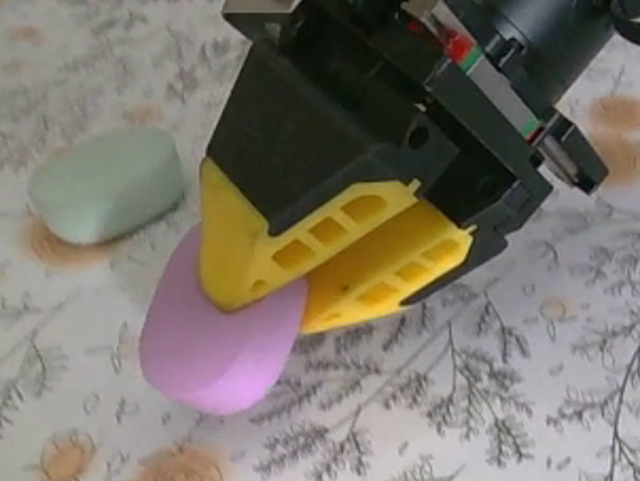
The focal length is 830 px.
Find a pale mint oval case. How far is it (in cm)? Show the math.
Pixel: (117, 181)
Edge pixels: (36, 213), (179, 159)
Apparent size = √((179 − 36)² + (213 − 159)²) = 153 px
True size ≈ 5.8 cm
Distance from the camera = focal length × true size ÷ apparent size = 830 × 5.8 ÷ 153 = 31.5 cm
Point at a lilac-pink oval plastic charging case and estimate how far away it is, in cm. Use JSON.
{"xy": [215, 361], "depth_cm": 22.4}
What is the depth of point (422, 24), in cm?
18.6
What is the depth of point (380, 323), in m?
0.293
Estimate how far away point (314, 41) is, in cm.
22.1
